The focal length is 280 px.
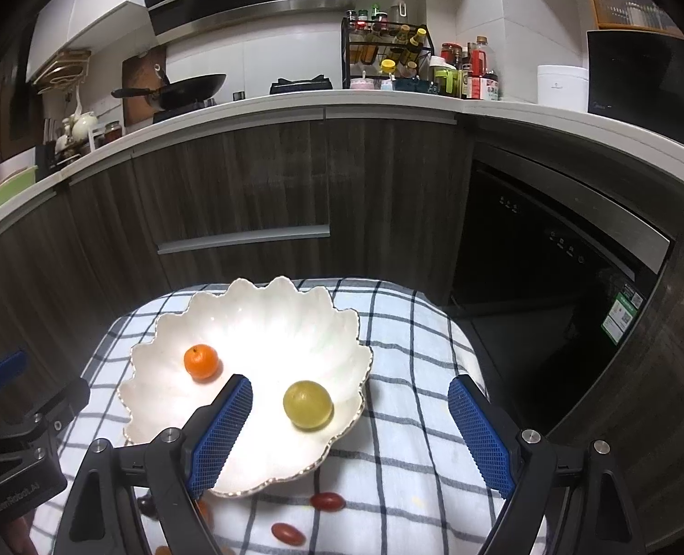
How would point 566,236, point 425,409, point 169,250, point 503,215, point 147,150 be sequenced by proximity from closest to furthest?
point 425,409
point 566,236
point 503,215
point 147,150
point 169,250

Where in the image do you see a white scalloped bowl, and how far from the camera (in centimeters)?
(172, 421), 24.6 centimeters

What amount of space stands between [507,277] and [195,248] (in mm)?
888

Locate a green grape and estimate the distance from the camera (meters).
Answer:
(307,404), 0.238 meters

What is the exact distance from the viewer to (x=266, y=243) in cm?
82.9

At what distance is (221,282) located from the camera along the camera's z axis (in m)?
0.892

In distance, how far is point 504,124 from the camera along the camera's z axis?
1.609ft

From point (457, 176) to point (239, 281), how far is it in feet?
2.209

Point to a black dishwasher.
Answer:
(553, 257)

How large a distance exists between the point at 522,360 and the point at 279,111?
2.752ft

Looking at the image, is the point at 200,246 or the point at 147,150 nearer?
the point at 147,150

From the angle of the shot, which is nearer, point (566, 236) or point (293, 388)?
point (293, 388)

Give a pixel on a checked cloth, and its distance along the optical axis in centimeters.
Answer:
(415, 463), 21.7 centimeters

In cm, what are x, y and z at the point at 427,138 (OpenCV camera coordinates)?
(22.9, -38.3, 68.1)

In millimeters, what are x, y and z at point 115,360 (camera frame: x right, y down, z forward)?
(-361, 122, 326)

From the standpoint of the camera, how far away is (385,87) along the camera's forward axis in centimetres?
80.2

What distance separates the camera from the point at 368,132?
0.670 meters

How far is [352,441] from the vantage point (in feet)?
0.809

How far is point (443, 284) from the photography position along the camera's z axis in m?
0.954

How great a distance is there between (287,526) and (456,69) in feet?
3.887

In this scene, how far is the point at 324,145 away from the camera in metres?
0.684
